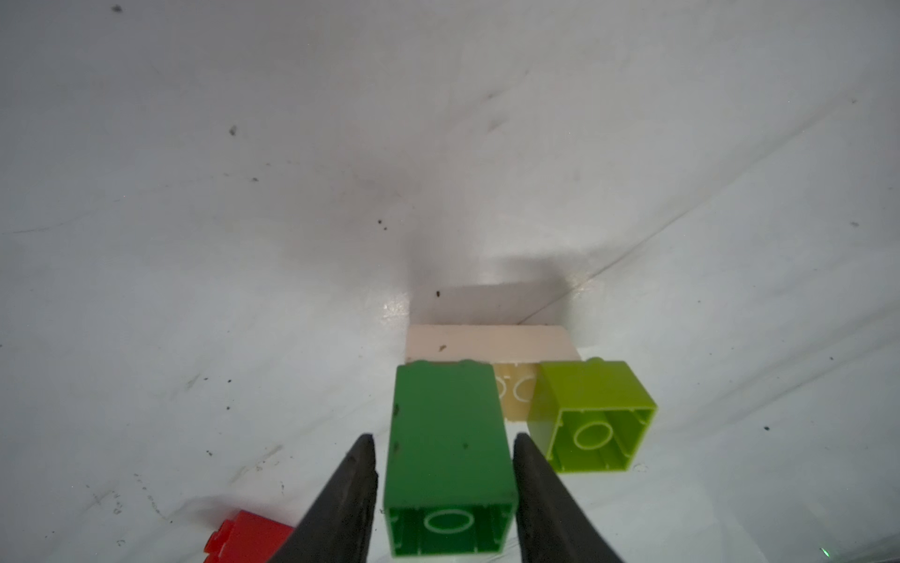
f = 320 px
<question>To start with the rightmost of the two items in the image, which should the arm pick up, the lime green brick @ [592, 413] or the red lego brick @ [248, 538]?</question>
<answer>the lime green brick</answer>
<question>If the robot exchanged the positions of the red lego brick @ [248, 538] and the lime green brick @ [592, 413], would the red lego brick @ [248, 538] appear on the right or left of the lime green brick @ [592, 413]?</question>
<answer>right</answer>
